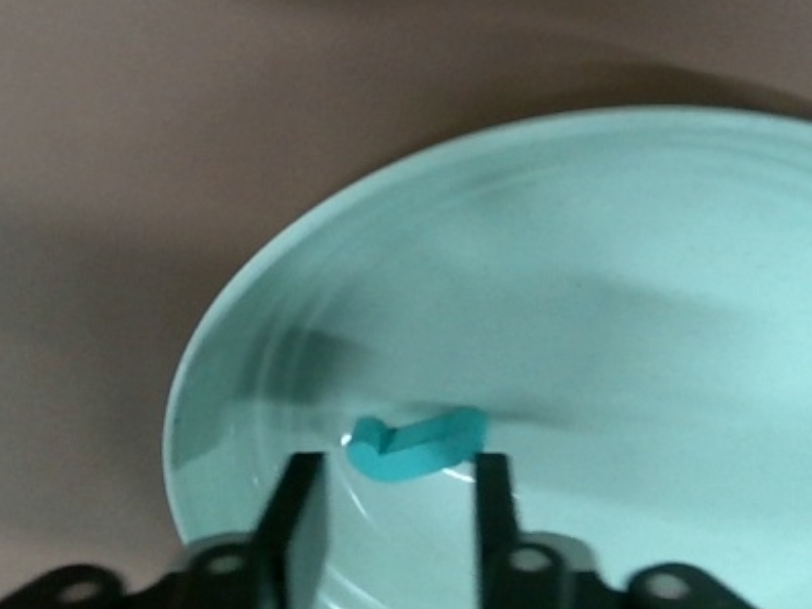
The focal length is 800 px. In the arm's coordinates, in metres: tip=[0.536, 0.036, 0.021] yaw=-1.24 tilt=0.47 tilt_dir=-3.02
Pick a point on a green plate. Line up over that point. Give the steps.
Green plate: pixel (763, 348)
Spot straight below the gripper: (405, 446)
Offset right in the picture ≈ 0.074 m
Offset up in the picture ≈ 0.025 m
Picture right, in the arm's axes = (cos(yaw), sin(yaw)) = (cos(-1.24), sin(-1.24)) = (0.325, -0.946)
Picture up, in the arm's axes = (-sin(yaw), cos(yaw)) = (0.946, 0.325)
Move = offset right × picture right + offset up × picture up = 0.074 × (0.325, -0.946) + 0.025 × (0.946, 0.325) = (0.048, -0.062) m
Target = tip + move = (0.536, 0.036) + (0.048, -0.062) = (0.584, -0.026) m
Length of the move = √(0.048² + (-0.062)²) = 0.078 m
Lined up before moving (within 0.02 m)? 0.078 ≥ 0.02, so no
